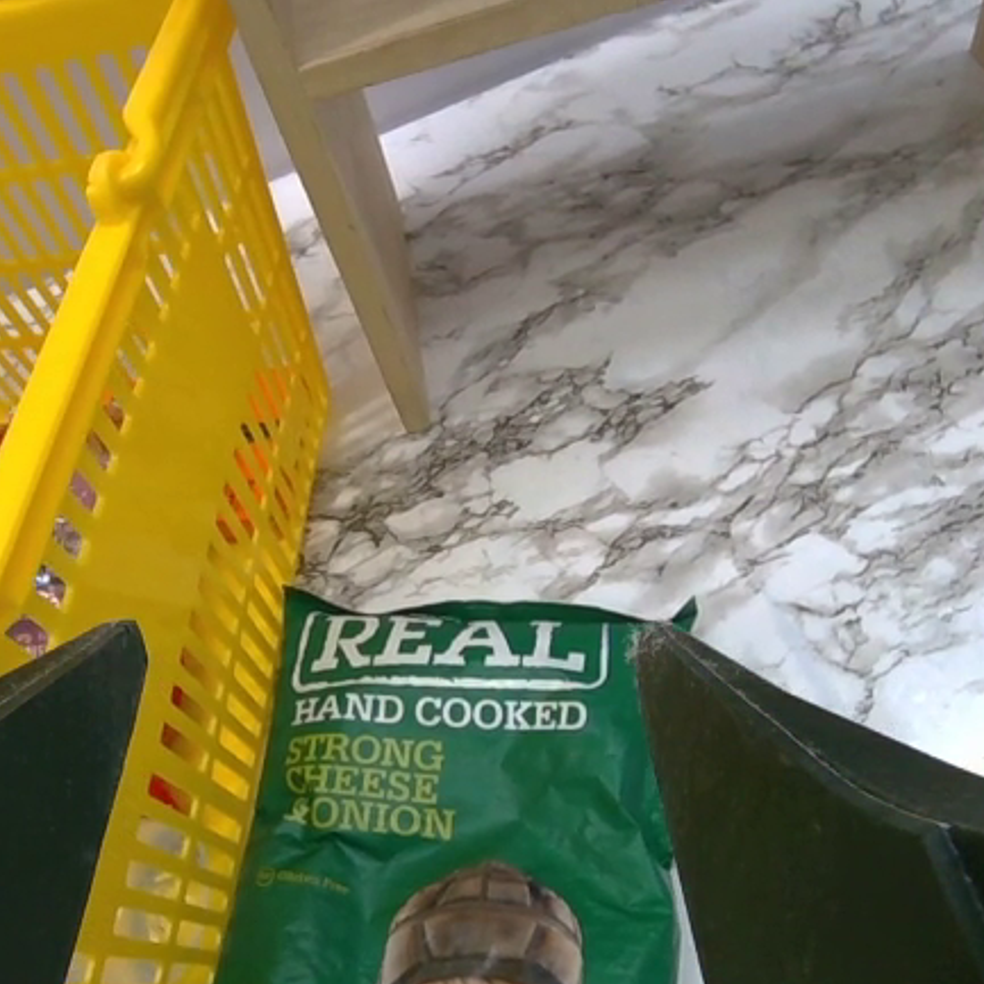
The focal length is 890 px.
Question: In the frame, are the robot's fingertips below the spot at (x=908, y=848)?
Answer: No.

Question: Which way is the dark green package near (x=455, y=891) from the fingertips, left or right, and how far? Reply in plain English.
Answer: Roughly 18 mm to the right.

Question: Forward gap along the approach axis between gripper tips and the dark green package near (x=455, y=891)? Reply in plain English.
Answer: Around 26 mm to go.

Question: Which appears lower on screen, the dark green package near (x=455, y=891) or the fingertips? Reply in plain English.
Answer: In the image, the dark green package near (x=455, y=891) appears lower than the fingertips.

